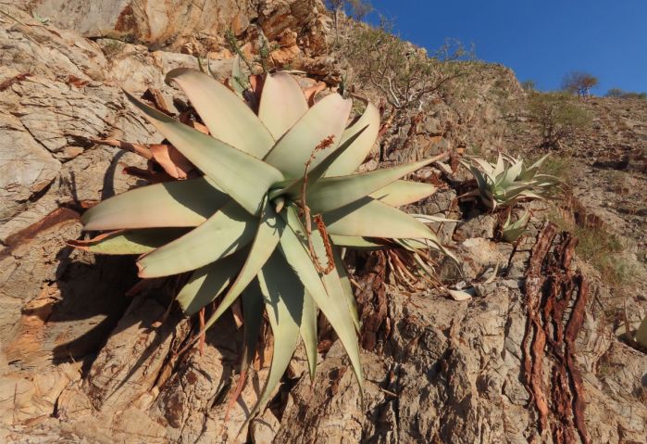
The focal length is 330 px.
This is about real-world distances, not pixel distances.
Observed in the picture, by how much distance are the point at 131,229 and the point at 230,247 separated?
43cm

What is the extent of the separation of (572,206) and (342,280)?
18.5 ft

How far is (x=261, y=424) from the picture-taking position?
65.0 inches

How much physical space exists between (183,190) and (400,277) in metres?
1.34

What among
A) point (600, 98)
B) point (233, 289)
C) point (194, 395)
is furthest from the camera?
point (600, 98)

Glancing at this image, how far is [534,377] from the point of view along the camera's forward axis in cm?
168

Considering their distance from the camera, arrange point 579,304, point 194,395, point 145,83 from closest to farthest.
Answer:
point 194,395 → point 579,304 → point 145,83

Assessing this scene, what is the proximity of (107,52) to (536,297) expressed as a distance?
14.5 ft

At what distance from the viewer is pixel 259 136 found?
59.3 inches

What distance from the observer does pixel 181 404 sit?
5.11 ft

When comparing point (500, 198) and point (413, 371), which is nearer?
point (413, 371)

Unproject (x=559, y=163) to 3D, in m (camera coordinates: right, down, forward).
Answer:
(5.48, -1.35, 7.73)

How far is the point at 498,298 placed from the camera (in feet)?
6.59

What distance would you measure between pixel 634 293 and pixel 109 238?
232 inches

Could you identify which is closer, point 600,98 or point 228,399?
point 228,399

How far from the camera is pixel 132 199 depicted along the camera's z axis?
1.31 m

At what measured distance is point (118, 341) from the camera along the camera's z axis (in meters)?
1.66

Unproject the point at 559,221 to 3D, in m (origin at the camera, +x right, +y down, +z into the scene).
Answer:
(3.41, -0.01, 4.82)

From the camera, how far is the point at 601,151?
951cm

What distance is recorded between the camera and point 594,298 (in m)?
2.36

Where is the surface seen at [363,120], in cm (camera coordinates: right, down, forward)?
(21, -54, 177)

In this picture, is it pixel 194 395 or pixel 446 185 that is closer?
pixel 194 395

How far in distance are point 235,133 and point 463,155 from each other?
3131mm
